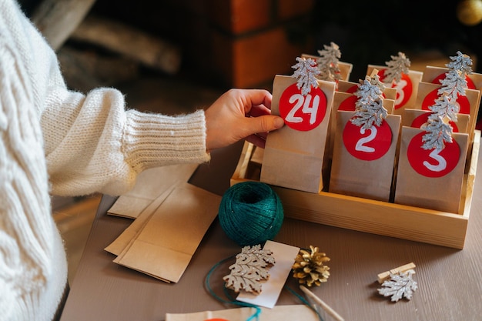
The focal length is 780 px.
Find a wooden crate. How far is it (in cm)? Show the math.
Location: (374, 208)
Opposite edges: (231, 183), (466, 220)
Apparent size = √((466 − 231)² + (220 − 183)²) = 238 px
True size ≈ 32.3 cm
Distance from the camera = focal length × true size ÷ apparent size = 780 × 32.3 ÷ 238 = 105.9 cm
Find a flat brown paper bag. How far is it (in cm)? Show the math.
Location: (172, 233)
Opposite edges: (140, 271), (208, 192)
Apparent size = √((208 − 140)² + (271 − 192)²) = 104 px
True size ≈ 14.4 cm
Distance from the camera = focal length × true size ÷ apparent size = 780 × 14.4 ÷ 104 = 108.0 cm
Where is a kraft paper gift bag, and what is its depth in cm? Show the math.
Location: (298, 138)
Opposite edges: (292, 187), (295, 78)
Apparent size = √((295 − 292)² + (187 − 78)²) = 109 px
True size ≈ 14.9 cm
Distance from the camera = focal length × true size ÷ apparent size = 780 × 14.9 ÷ 109 = 106.6 cm
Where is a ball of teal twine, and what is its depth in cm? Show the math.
Location: (250, 213)
Opposite edges: (226, 191), (275, 235)
Apparent size = √((275 − 226)² + (235 − 191)²) = 66 px
True size ≈ 8.7 cm
Distance from the camera = focal length × true size ÷ apparent size = 780 × 8.7 ÷ 66 = 102.8 cm
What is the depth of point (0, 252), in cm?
93.0
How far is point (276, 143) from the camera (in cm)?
106.9
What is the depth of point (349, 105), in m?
1.07
